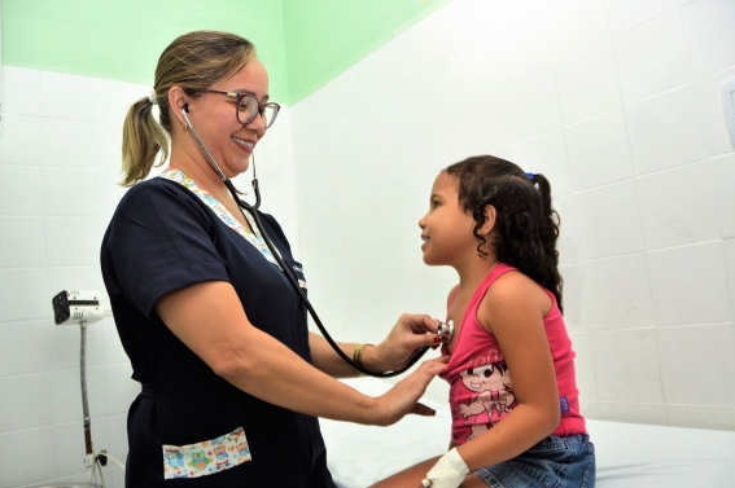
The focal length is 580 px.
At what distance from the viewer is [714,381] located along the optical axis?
154cm

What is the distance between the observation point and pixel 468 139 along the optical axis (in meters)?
2.25

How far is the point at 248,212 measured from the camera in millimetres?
1316

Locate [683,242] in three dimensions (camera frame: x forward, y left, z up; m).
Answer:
(1.61, -0.89, 0.00)

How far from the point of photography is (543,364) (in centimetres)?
109

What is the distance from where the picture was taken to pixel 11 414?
2.38 m

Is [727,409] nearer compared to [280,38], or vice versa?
[727,409]

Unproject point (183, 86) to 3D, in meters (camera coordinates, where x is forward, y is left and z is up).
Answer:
(1.17, 0.37, 0.32)

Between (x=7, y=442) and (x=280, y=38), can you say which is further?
(x=280, y=38)

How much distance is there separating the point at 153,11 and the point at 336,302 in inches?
70.4

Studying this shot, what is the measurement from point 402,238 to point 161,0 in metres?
1.83

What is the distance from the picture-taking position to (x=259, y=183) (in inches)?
126

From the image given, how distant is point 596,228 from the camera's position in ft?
5.94

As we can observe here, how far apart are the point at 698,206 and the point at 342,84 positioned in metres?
1.87

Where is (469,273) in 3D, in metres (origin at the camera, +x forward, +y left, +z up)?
(1.33, -0.24, -0.07)

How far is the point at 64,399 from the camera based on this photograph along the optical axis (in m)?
2.49

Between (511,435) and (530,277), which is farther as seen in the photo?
(530,277)

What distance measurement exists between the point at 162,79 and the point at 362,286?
175 centimetres

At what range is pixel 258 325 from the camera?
3.43 feet

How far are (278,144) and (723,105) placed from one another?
7.64 ft

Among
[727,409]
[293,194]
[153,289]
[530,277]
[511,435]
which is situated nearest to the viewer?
[153,289]

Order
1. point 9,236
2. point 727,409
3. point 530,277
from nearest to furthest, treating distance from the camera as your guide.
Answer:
1. point 530,277
2. point 727,409
3. point 9,236

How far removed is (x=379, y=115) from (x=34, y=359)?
1845 mm
